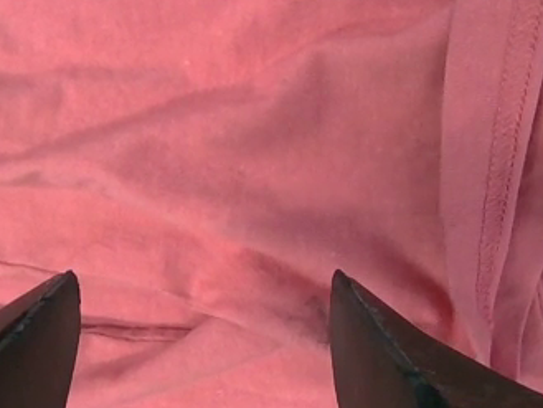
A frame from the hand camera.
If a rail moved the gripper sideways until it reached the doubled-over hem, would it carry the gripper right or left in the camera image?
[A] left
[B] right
B
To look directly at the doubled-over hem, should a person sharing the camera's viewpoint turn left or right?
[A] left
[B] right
B
